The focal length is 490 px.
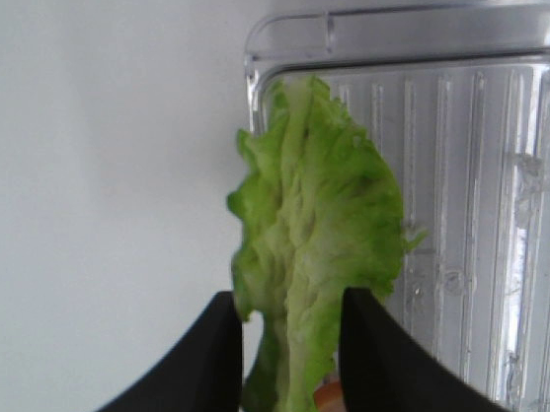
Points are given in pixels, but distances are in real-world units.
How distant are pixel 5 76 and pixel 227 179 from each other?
0.261ft

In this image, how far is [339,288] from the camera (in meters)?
0.166

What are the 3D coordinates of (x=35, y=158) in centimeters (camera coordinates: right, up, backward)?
(-8.3, 1.7, -17.2)

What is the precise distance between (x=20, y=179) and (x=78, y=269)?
3.8 centimetres

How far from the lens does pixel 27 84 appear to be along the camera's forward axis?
0.536 ft

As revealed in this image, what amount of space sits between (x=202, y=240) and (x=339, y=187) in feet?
0.185

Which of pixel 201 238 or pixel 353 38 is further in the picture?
pixel 201 238

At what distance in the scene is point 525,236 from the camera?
17.7 centimetres

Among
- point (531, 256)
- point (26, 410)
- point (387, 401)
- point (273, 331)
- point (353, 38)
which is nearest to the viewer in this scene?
point (387, 401)

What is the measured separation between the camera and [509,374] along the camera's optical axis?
0.196 metres

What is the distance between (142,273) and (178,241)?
0.019 metres

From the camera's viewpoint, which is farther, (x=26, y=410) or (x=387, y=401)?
(x=26, y=410)

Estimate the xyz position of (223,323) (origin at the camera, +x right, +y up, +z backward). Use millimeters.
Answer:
(-10, -24, -99)

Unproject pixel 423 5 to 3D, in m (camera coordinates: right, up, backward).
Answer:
(0.047, 0.064, -0.153)

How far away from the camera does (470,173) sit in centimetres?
17.0

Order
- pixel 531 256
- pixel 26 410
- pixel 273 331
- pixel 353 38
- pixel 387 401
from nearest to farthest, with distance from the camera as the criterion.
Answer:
pixel 387 401 < pixel 273 331 < pixel 353 38 < pixel 531 256 < pixel 26 410

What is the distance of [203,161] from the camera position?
17.1cm

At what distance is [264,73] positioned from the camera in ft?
0.527

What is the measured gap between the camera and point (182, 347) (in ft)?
0.296

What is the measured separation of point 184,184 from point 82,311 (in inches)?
2.58

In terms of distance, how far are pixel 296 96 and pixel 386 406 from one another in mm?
75

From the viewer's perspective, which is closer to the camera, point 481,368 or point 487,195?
point 487,195

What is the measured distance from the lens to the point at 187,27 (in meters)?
0.157
